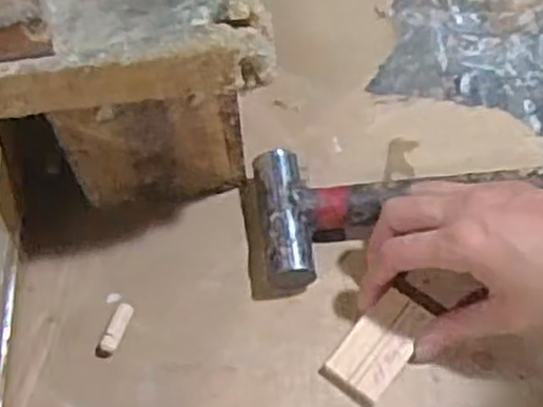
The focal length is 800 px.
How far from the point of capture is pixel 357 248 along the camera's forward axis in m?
0.508

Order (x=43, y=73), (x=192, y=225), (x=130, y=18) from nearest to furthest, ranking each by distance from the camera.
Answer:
(x=43, y=73) < (x=130, y=18) < (x=192, y=225)

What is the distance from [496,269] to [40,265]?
0.899ft

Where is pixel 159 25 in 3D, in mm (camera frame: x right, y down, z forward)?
(-58, -92, 418)

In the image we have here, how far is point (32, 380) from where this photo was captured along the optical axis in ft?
1.544

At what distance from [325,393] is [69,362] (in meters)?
0.152

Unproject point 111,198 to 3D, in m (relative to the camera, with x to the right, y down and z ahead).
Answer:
(-0.102, -0.003, 0.509)

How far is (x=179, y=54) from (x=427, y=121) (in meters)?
0.224

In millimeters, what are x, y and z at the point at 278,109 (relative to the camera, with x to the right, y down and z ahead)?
(5, -65, 558)

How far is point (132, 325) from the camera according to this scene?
0.485 m

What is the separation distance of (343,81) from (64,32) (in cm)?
22.0

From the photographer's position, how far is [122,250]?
0.513m

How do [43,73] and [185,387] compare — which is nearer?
[43,73]

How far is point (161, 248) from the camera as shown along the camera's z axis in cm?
51.8

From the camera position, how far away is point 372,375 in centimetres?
45.9

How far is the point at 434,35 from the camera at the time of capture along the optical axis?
0.592 m

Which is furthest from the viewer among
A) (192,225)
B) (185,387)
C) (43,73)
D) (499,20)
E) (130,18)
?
(499,20)

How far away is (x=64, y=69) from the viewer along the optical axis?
38.1 centimetres

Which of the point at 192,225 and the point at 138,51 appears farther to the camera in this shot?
the point at 192,225

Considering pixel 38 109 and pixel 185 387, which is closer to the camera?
pixel 38 109

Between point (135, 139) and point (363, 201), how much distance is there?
0.143 metres

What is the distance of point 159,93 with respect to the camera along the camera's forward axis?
0.411 m

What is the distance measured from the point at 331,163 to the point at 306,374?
14.7cm
